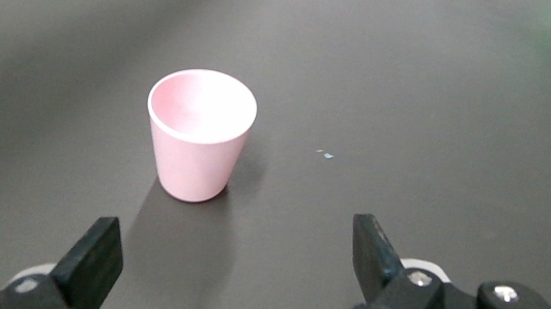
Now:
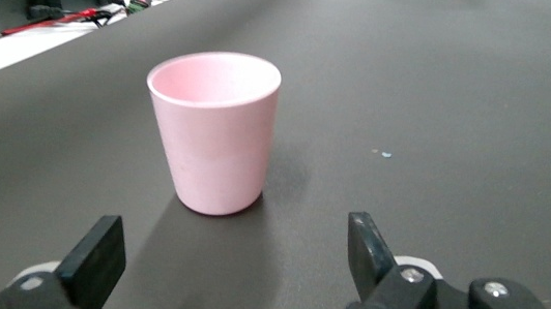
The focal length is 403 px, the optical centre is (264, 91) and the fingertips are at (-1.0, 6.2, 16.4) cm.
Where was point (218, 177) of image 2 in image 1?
[195, 178]
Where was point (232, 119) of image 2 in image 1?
[216, 149]
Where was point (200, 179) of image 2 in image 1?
[182, 178]
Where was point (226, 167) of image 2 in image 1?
[203, 173]
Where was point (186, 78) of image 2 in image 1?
[180, 99]
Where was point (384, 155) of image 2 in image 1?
[327, 156]
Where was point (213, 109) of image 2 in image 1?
[203, 144]
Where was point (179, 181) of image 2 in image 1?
[164, 176]
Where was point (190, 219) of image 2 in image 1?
[169, 203]
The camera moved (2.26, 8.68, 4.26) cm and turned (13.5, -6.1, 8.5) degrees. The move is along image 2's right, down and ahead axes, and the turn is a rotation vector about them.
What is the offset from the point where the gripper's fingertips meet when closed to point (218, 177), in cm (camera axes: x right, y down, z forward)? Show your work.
Same point in image 1: (195, 178)
Lens distortion: small
Corrected for the turn = (195, 178) rotated by (-13.5, 6.1, -8.5) degrees = (257, 290)
Parallax in y = 290 − 177 = 113 px
Pixels from centre = 290 − 91 = 199 px
Depth = (focal length × move down − pixels from centre × move ahead) / parallax = (403 × 8.68 − 199 × 4.26) / 113 = (3498.04 − 847.74) / 113 = 2650.3 / 113 = 23.5 cm
Right of the camera = (x − centre x) × depth / focal length = (218 − 264) × 23.5 / 403 = -2.7 cm
Down from the camera = (y − centre y) × depth / focal length = (177 − 91) × 23.5 / 403 = 5.0 cm
From the fingertips = (right, down, depth) − fingertips = (-2.7, 5.0, 23.5) − (-1.0, 6.2, 16.4) = (-1.7, -1.2, 7.1) cm
Between the fingers? no
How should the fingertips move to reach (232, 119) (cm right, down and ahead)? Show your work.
Same point in image 1: (216, 149)
Lens distortion: small
Corrected for the turn = (216, 149) rotated by (-13.5, 6.1, -8.5) degrees = (274, 254)
Parallax in y = 254 − 119 = 135 px
Pixels from centre = 254 − 91 = 163 px
Depth = (focal length × move down − pixels from centre × move ahead) / parallax = (403 × 8.68 − 163 × 4.26) / 135 = (3498.04 − 694.38) / 135 = 2803.66 / 135 = 20.8 cm
Right of the camera = (x − centre x) × depth / focal length = (232 − 264) × 20.8 / 403 = -1.7 cm
Down from the camera = (y − centre y) × depth / focal length = (119 − 91) × 20.8 / 403 = 1.4 cm
From the fingertips = (right, down, depth) − fingertips = (-1.7, 1.4, 20.8) − (-1.0, 6.2, 16.4) = (-0.7, -4.8, 4.4) cm
Between the fingers? no
